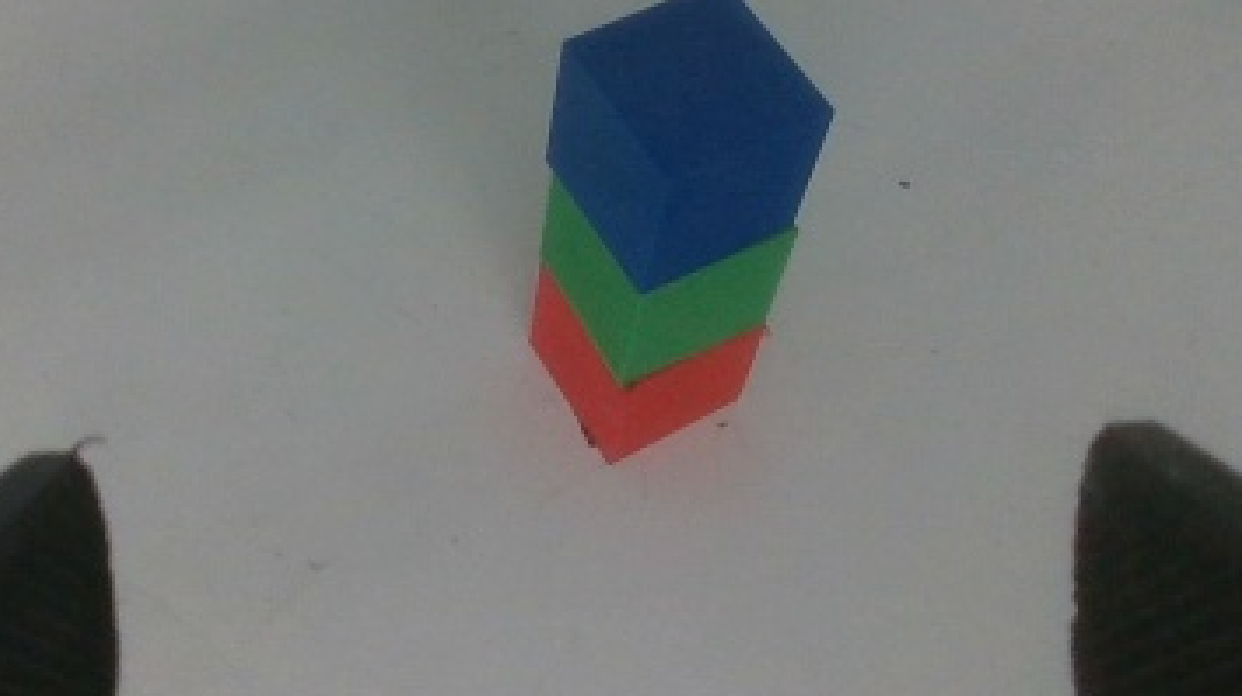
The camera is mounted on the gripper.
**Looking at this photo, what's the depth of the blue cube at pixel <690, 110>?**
0.387 m

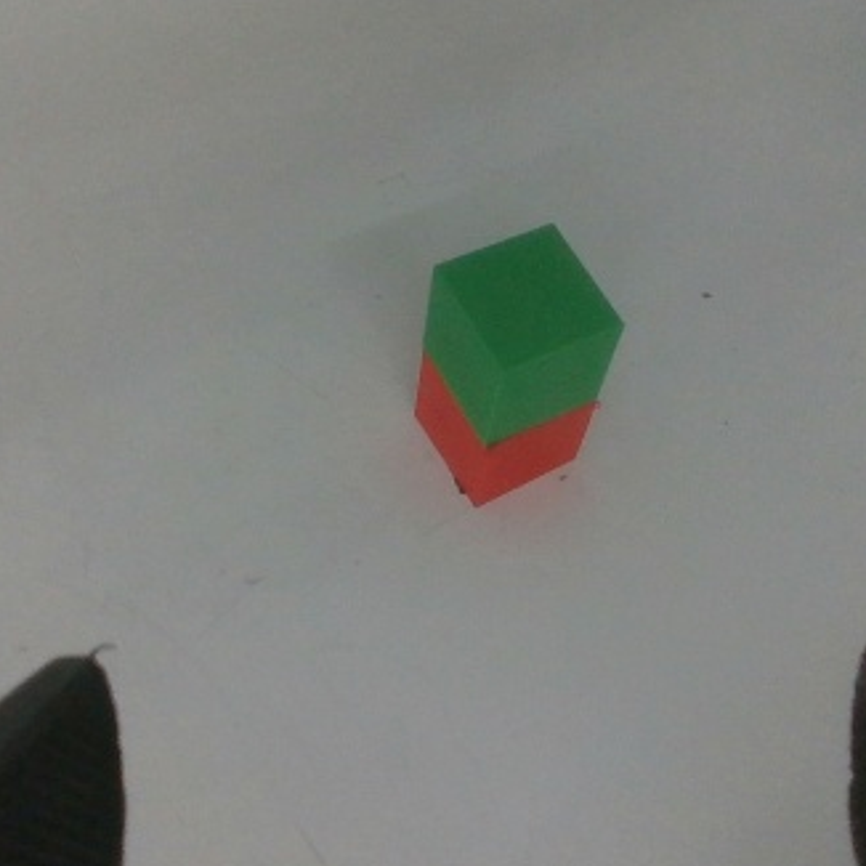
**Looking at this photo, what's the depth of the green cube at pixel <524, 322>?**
0.408 m

